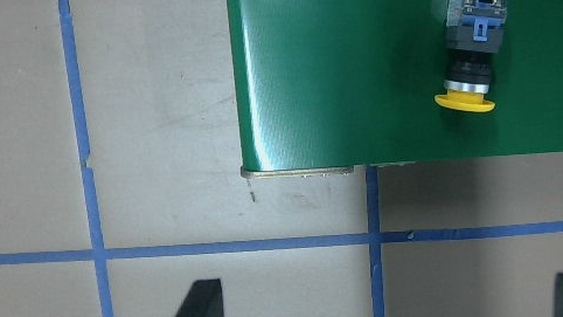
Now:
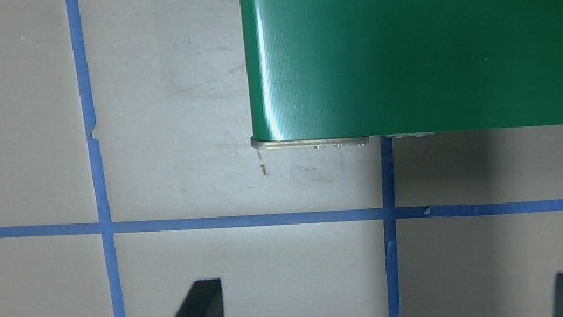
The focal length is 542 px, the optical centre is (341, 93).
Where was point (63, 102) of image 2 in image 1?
[58, 132]
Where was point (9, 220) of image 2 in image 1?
[4, 248]
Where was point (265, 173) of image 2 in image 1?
[254, 200]
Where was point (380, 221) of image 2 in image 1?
[365, 246]
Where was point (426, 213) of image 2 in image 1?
[410, 237]
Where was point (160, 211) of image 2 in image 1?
[152, 237]
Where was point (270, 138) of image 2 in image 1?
[259, 168]
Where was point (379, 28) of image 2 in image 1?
[362, 64]
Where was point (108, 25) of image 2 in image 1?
[103, 58]
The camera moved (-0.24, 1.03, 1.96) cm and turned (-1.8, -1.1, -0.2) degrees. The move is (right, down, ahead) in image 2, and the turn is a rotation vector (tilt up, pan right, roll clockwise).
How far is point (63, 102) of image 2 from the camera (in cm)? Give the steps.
In image 1: (58, 132)
Lens distortion: small
Corrected for the turn = (58, 132) rotated by (1.8, 1.1, 0.2) degrees = (71, 114)
Parallax in y = 114 - 102 = 12 px
Pixels from centre = 114 - 93 = 21 px
Depth = (focal length * move down - pixels from centre * move ahead) / parallax = (542 * 1.03 - 21 * 1.96) / 12 = (558.26 - 41.16) / 12 = 517.1 / 12 = 43.1 cm
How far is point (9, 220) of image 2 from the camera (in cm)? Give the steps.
In image 1: (4, 248)
Lens distortion: small
Corrected for the turn = (4, 248) rotated by (1.8, 1.1, 0.2) degrees = (20, 227)
Parallax in x = 20 - 9 = 11 px
Pixels from centre = 20 - 341 = -321 px
Depth = (focal length * move right - pixels from centre * move ahead) / parallax = (542 * (-0.24) - (-321) * 1.96) / 11 = (-130.08 - (-629.16)) / 11 = 499.08 / 11 = 45.4 cm
